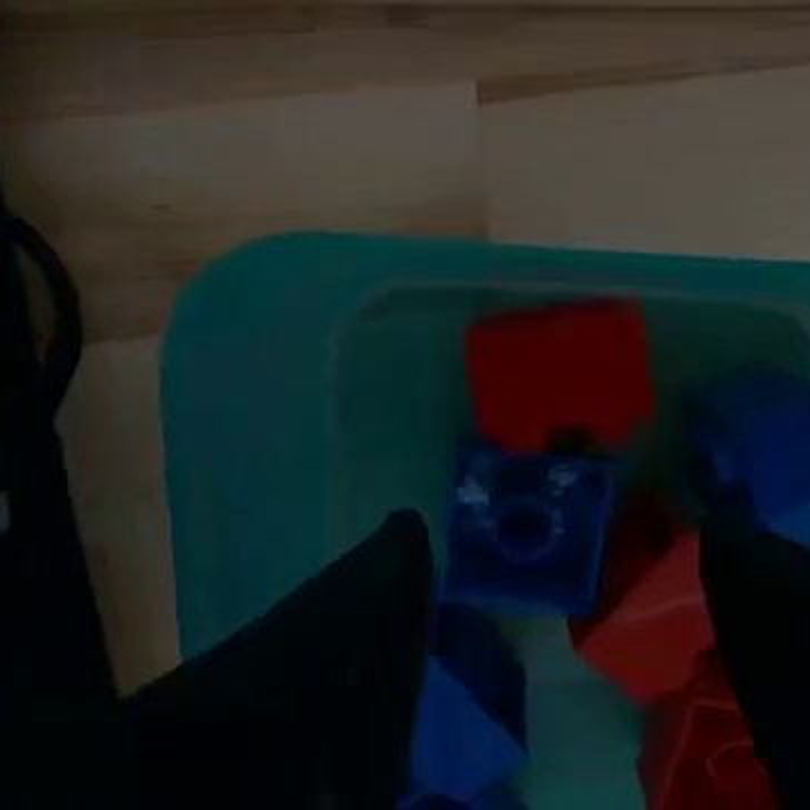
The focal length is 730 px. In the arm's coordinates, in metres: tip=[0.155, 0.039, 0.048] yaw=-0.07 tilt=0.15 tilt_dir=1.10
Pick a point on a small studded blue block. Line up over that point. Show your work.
Small studded blue block: at (529, 524)
Going straight down, the gripper lands at: (551, 483)
Offset right in the image ≈ -0.003 m
Offset up in the image ≈ -0.009 m
Image right, in the arm's axes = (cos(yaw), sin(yaw)) = (cos(-0.07), sin(-0.07)) = (0.998, -0.070)
Image up, in the arm's axes = (-sin(yaw), cos(yaw)) = (0.070, 0.998)
Move = offset right · image right + offset up · image up = -0.003 · (0.998, -0.070) + (-0.009) · (0.070, 0.998) = (-0.004, -0.009) m
Goal = tip + move = (0.155, 0.039) + (-0.004, -0.009) = (0.151, 0.030) m
Length of the move = √((-0.004)² + (-0.009)²) = 0.010 m
Lined up to begin with (within 0.02 m)? 0.010 < 0.02, so yes
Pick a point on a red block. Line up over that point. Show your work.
Red block: at (556, 368)
Going straight down, the gripper lands at: (551, 483)
Offset right in the image ≈ 0.001 m
Offset up in the image ≈ 0.021 m
Image right, in the arm's axes = (cos(yaw), sin(yaw)) = (cos(-0.07), sin(-0.07)) = (0.998, -0.070)
Image up, in the arm's axes = (-sin(yaw), cos(yaw)) = (0.070, 0.998)
Move = offset right · image right + offset up · image up = 0.001 · (0.998, -0.070) + 0.021 · (0.070, 0.998) = (0.002, 0.021) m
Goal = tip + move = (0.155, 0.039) + (0.002, 0.021) = (0.157, 0.060) m
Length of the move = √(0.002² + 0.021²) = 0.021 m
Lined up to begin with (within 0.02 m)? 0.021 ≥ 0.02, so no
